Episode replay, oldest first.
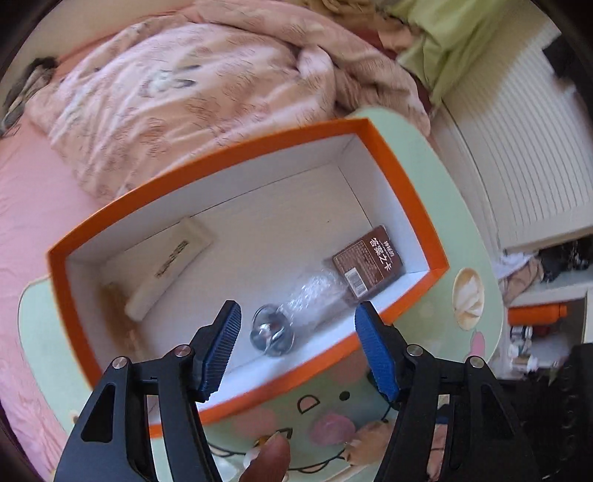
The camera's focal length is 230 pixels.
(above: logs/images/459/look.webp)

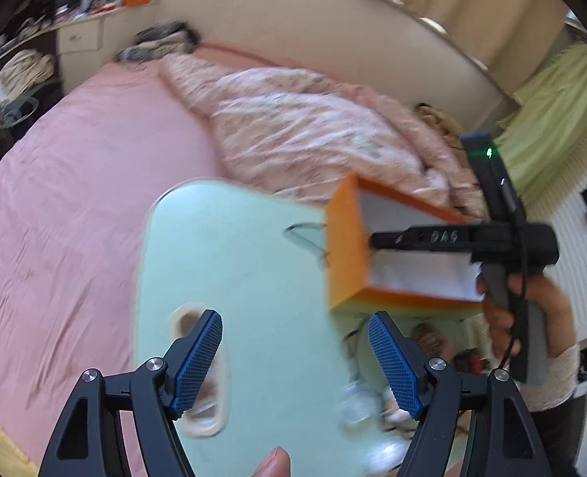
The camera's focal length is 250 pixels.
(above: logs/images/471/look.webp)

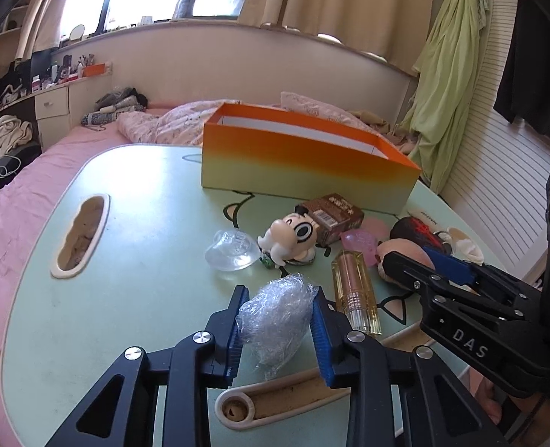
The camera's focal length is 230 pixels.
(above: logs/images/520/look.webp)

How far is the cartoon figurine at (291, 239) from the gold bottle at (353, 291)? About 0.053 metres.
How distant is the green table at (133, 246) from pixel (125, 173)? About 0.126 metres.
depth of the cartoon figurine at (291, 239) About 0.146 metres.
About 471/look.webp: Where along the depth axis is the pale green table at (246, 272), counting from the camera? About 0.216 metres.
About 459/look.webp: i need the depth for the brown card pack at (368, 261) About 0.168 metres.
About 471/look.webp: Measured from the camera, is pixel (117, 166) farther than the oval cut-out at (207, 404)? Yes.
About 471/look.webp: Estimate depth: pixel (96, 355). About 0.280 metres.
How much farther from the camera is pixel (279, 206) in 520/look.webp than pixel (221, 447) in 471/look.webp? 0.097 metres.
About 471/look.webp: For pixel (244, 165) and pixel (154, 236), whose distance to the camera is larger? Pixel (244, 165).
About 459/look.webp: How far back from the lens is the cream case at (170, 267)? About 0.145 metres.
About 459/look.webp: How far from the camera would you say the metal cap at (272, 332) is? About 0.144 metres.
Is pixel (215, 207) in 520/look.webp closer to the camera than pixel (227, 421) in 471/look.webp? No.
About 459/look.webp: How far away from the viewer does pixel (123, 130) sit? About 0.192 metres.
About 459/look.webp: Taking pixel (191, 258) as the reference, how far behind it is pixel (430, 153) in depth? About 0.094 metres.
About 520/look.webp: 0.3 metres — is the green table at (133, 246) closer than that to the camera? Yes.
